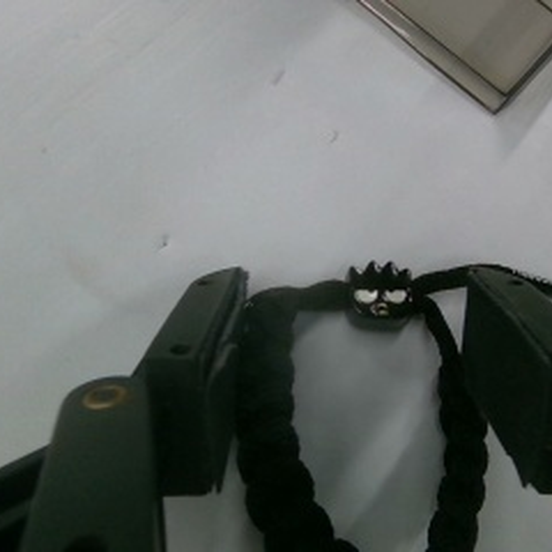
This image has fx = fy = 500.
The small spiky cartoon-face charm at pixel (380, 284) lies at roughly 11.0 cm from the camera.
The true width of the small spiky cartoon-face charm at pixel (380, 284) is 1.3 cm.
